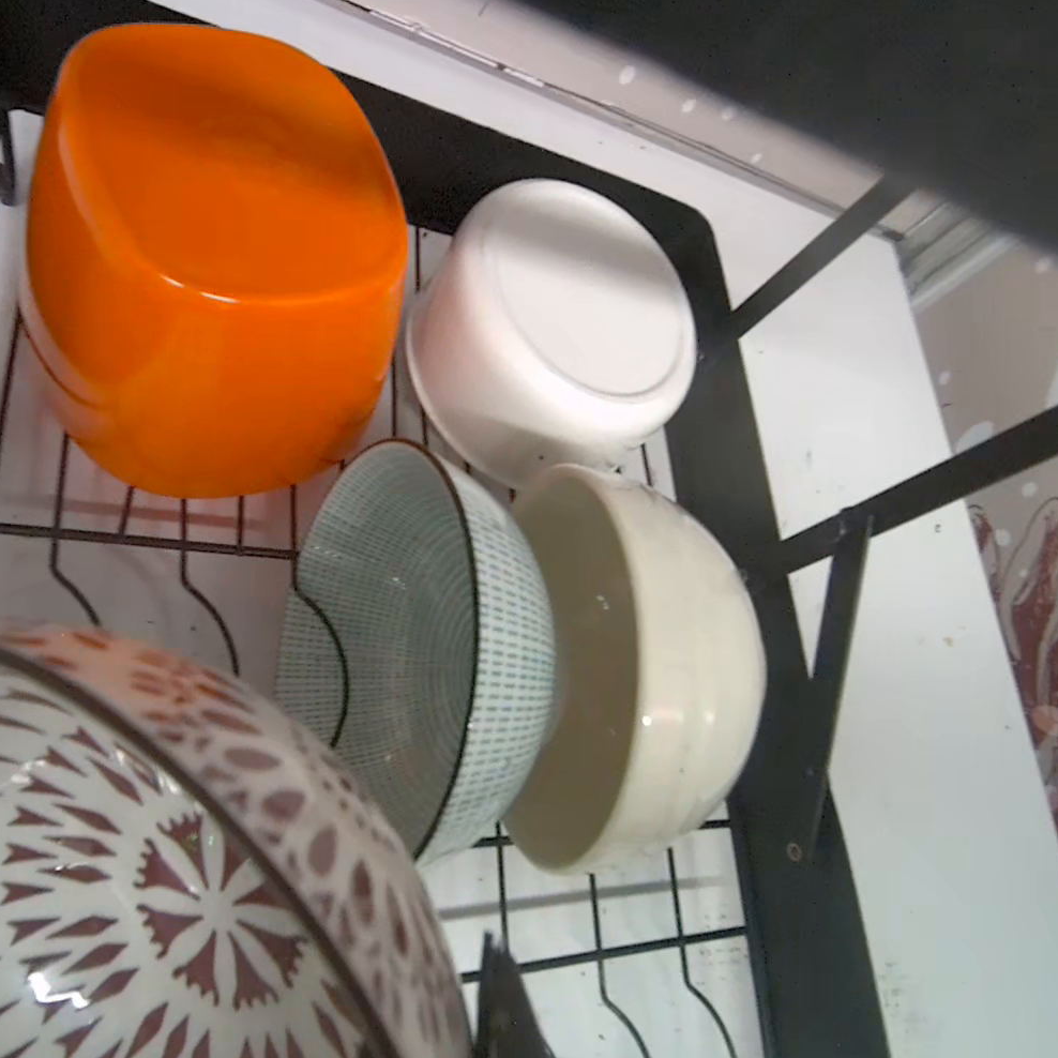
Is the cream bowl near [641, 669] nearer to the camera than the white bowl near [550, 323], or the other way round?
the cream bowl
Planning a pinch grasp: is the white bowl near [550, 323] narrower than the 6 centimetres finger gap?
no
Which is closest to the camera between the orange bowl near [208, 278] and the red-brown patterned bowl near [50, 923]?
the red-brown patterned bowl
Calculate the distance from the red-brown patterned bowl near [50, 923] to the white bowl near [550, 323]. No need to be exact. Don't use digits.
twenty-one centimetres
